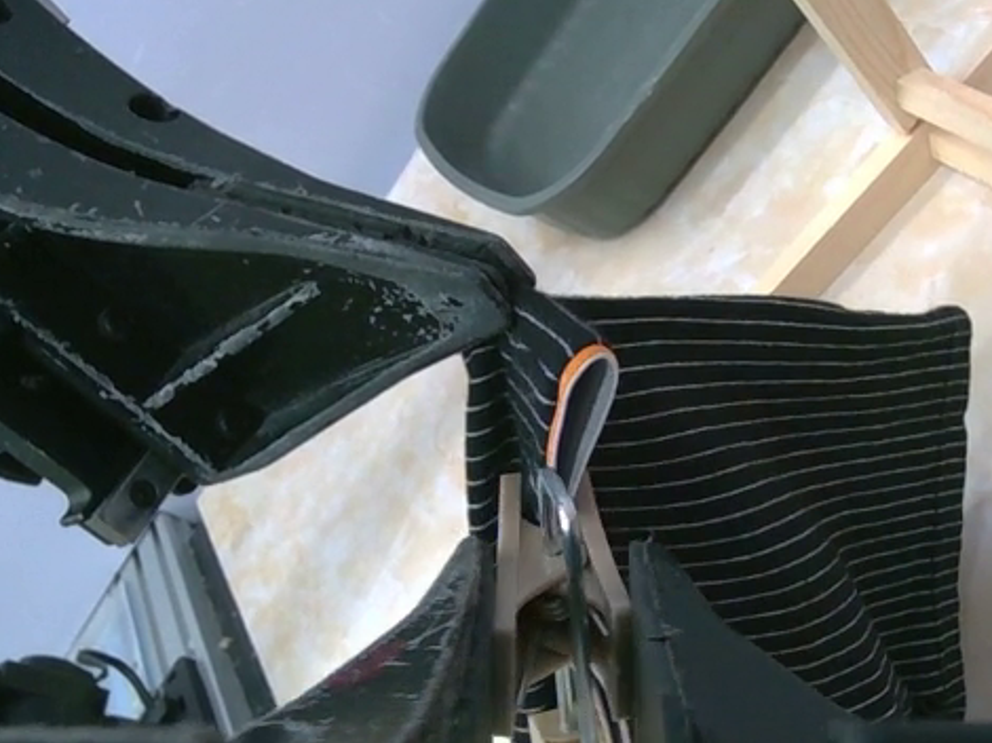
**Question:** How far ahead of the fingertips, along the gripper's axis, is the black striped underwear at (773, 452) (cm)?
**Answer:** 5.2

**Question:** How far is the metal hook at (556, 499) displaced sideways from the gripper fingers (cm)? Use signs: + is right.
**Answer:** -0.4

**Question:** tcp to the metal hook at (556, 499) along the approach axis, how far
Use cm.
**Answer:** 0.7

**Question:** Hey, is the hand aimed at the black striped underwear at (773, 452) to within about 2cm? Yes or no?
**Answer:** no

